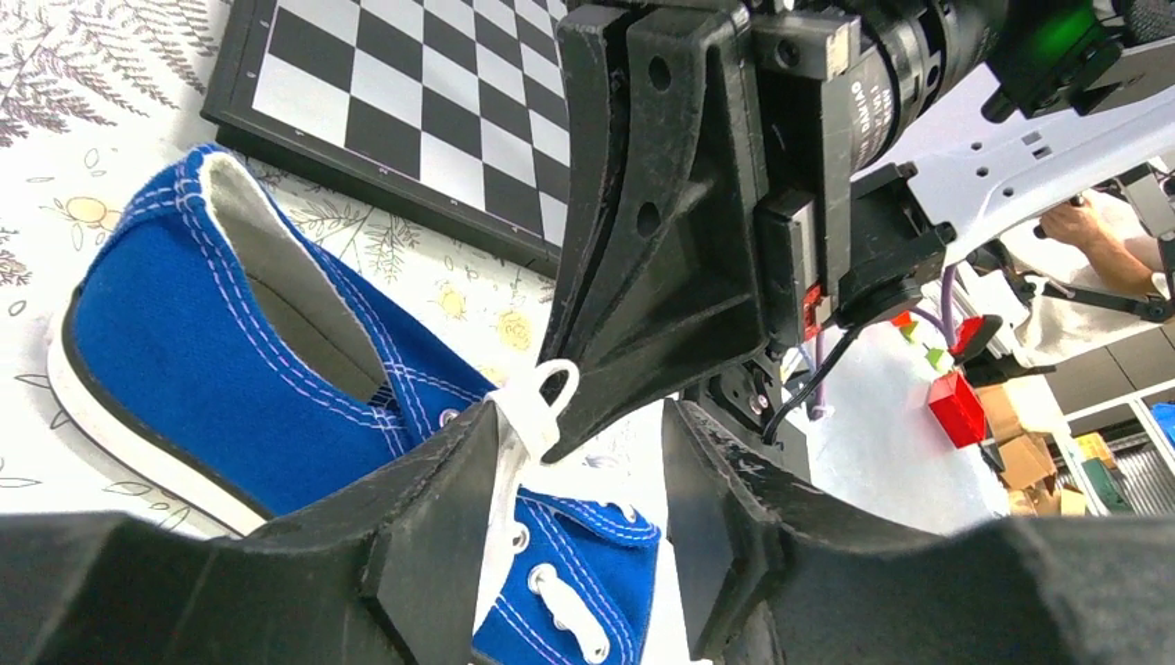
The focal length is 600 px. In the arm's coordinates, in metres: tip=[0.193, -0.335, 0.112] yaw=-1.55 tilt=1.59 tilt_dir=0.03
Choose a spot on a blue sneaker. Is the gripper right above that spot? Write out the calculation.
Blue sneaker: at (247, 373)
Where the gripper would land: (399, 535)
Error right in the picture ≈ -0.068 m
Error up in the picture ≈ 0.005 m
Picture right, in the arm's axes = (cos(yaw), sin(yaw)) = (cos(-1.55), sin(-1.55)) = (0.021, -1.000)
Picture up, in the arm's axes = (-sin(yaw), cos(yaw)) = (1.000, 0.021)
Move = error right · picture right + error up · picture up = -0.068 · (0.021, -1.000) + 0.005 · (1.000, 0.021) = (0.004, 0.068) m
Goal = tip + move = (0.193, -0.335) + (0.004, 0.068) = (0.197, -0.267) m
Distance to move = √(0.004² + 0.068²) = 0.068 m
Lined up (within 0.02 m)? 0.068 ≥ 0.02, so no
